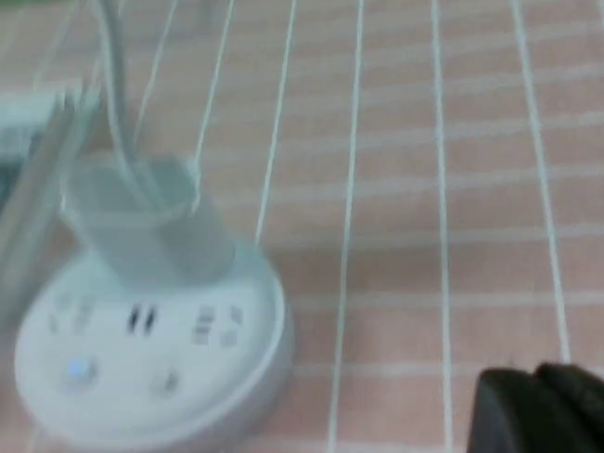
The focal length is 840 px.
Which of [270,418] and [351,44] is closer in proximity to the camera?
[270,418]

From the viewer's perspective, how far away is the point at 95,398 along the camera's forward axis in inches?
14.40

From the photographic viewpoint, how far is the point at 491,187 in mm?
448

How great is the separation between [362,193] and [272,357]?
0.423 ft

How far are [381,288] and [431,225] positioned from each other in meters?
0.047

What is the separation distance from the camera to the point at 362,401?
37.6 centimetres

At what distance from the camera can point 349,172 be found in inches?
18.80

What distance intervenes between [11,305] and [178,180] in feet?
0.489

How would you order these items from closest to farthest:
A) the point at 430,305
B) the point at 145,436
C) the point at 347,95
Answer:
the point at 145,436 → the point at 430,305 → the point at 347,95

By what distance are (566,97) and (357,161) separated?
0.389 ft

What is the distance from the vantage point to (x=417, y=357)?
386 mm

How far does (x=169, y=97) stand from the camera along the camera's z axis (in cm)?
56.5

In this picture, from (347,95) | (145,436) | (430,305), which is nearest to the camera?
(145,436)

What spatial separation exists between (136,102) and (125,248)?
223mm

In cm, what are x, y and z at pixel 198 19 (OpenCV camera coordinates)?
(-7.8, -15.5, 62.3)

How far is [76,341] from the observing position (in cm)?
39.1

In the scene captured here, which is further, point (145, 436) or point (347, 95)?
point (347, 95)

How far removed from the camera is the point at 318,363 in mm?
393

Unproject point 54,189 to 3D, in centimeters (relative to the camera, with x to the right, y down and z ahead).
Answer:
(-15.4, -2.3, 51.0)

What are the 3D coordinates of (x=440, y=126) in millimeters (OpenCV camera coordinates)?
(78, -57, 489)

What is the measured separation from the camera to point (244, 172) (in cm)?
49.5

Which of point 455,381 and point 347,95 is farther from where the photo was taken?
point 347,95

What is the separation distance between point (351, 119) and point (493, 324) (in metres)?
0.170
